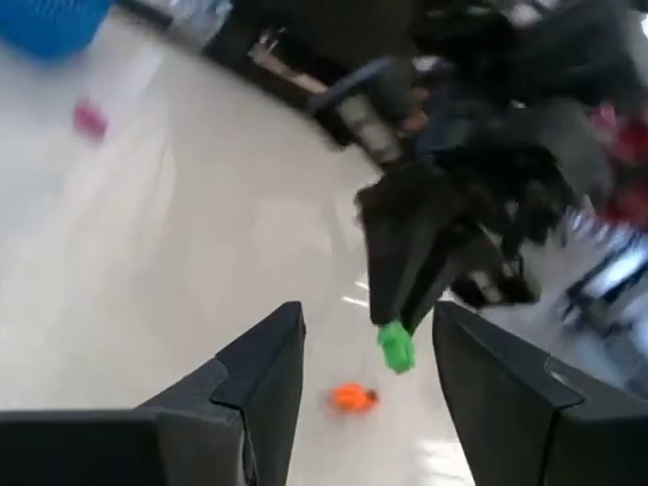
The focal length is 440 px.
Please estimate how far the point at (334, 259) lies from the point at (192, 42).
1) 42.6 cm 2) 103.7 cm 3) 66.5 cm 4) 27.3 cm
1) 42.6 cm
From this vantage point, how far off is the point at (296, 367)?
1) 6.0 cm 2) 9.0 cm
2) 9.0 cm
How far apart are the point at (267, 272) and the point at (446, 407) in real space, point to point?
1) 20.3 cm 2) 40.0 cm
1) 20.3 cm
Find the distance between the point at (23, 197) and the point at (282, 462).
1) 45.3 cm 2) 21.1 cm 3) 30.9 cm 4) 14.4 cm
3) 30.9 cm
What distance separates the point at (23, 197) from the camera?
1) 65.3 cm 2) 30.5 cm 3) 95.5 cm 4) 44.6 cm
2) 30.5 cm
